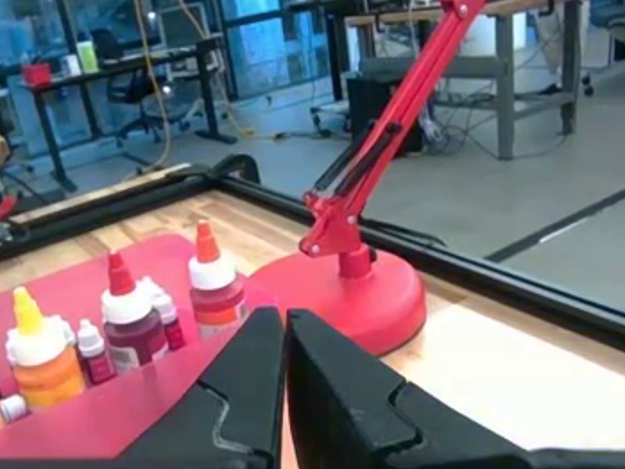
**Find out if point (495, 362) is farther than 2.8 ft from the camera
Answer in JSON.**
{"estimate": false}

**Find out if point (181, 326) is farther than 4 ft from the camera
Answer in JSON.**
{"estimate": false}

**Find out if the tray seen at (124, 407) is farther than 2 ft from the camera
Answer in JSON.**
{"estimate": false}

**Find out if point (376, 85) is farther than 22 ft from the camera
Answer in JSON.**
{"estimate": false}

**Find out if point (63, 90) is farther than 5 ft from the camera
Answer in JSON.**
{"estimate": true}

